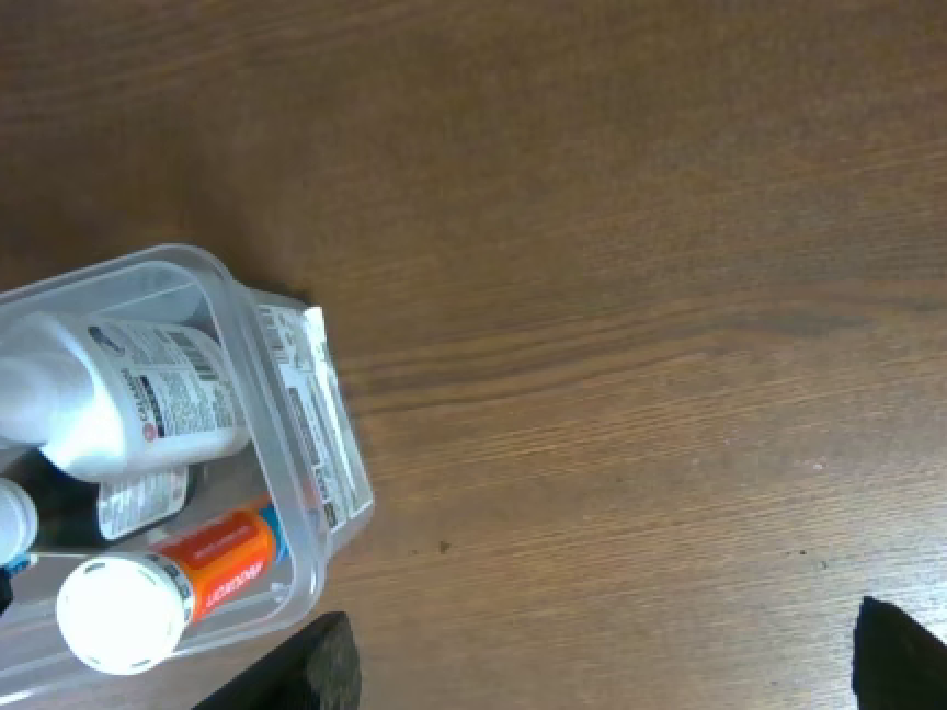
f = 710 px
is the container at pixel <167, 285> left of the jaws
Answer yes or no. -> Yes
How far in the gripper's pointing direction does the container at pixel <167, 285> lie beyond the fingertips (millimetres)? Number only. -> 159
